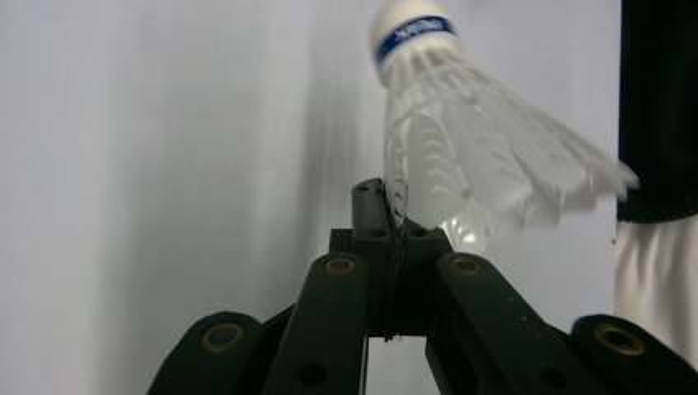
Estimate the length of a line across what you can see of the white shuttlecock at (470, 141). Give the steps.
Physical size ≈ 4.2 cm
Edges: (398, 225), (512, 93)
Size in pixels = sqrt((512 - 398)^2 + (225 - 93)^2) = 174 px
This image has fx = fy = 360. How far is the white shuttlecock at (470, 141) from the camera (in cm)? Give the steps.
Distance from the camera = focal length * physical size / size in pixels = 360 * 4.2 / 174 = 8.7 cm
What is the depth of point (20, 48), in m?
0.171
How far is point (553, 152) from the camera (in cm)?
8.0
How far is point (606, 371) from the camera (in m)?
0.051
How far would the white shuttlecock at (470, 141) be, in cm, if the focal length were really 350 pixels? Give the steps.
Distance from the camera = focal length * physical size / size in pixels = 350 * 4.2 / 174 = 8.4 cm
